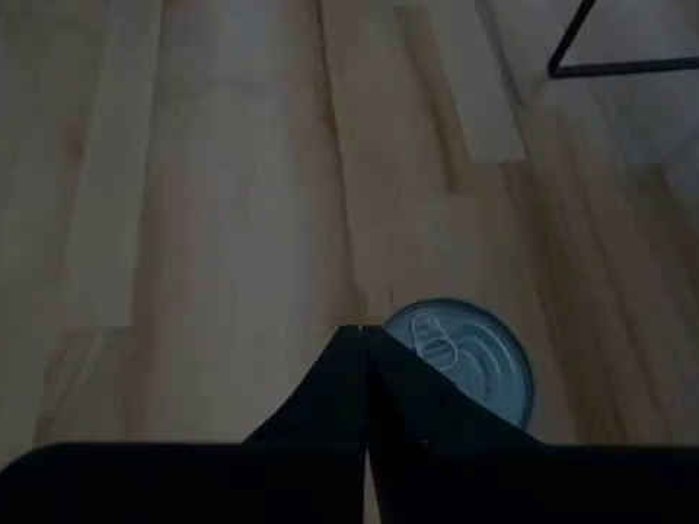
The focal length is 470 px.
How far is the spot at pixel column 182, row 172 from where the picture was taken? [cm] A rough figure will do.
32
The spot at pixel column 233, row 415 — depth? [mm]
256
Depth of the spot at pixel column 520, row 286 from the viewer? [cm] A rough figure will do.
31
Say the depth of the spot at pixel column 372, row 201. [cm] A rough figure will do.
33
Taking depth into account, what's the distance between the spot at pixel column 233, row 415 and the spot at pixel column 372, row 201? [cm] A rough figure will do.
16
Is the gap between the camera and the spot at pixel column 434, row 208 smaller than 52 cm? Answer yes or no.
yes
